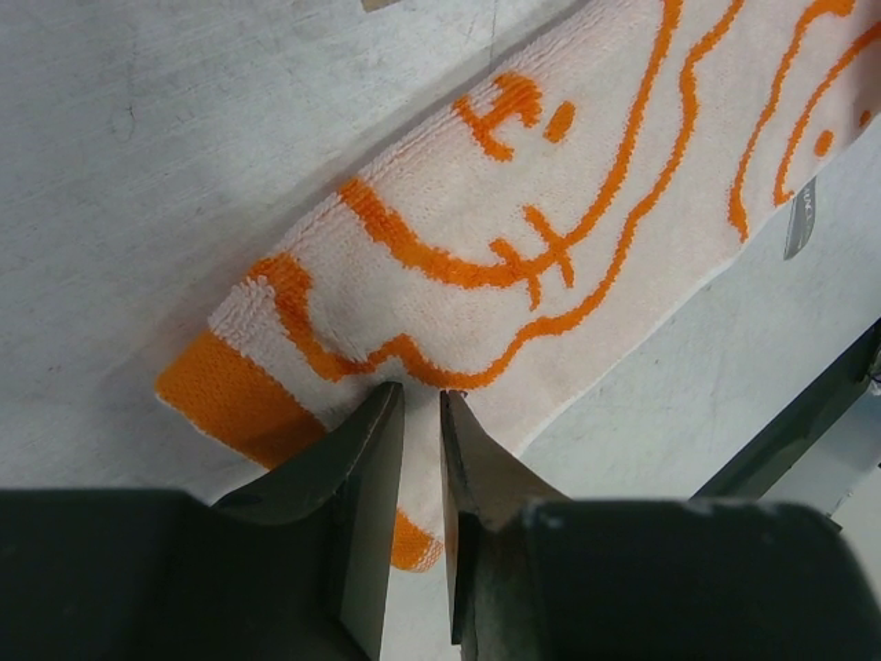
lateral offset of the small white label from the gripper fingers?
right 184 millimeters

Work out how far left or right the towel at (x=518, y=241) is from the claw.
right 26 millimeters

